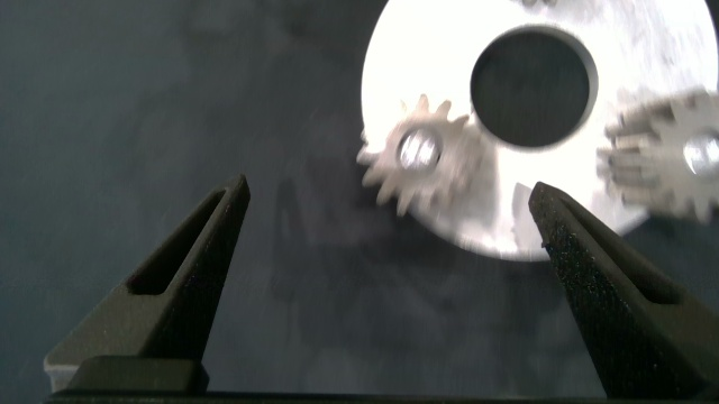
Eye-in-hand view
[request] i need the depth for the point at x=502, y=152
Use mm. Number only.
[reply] 154
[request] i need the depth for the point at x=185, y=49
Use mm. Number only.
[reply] 171
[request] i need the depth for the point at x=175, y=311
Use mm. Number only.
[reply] 74
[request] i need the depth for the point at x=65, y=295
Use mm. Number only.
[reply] 190
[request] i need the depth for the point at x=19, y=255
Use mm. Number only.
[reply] 190
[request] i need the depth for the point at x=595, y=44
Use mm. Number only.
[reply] 143
